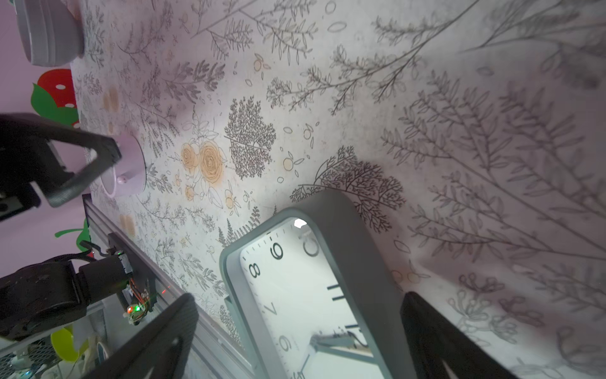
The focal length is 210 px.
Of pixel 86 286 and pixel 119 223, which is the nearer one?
pixel 86 286

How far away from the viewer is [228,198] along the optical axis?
0.671 feet

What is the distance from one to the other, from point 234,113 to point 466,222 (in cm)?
17.2

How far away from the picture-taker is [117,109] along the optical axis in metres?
0.33

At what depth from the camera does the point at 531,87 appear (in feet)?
0.27

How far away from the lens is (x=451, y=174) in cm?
10.1

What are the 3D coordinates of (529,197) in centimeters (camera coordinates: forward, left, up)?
(8.7, -9.5, -0.5)

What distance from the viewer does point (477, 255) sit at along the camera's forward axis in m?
0.10

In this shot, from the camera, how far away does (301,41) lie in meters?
0.14

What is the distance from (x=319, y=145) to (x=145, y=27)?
0.868 feet

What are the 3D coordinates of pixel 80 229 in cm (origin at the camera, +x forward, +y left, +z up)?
(57.3, 59.3, -11.0)

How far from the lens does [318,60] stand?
130mm

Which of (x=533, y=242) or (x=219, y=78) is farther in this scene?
(x=219, y=78)

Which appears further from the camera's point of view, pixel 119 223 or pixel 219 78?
pixel 119 223

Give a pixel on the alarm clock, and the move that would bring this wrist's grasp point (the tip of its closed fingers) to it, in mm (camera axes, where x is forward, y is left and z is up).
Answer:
[315,289], offset (50, -10, -15)

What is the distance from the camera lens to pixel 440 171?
10.3 cm

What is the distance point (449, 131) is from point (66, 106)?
761mm

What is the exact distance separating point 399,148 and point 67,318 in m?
0.50
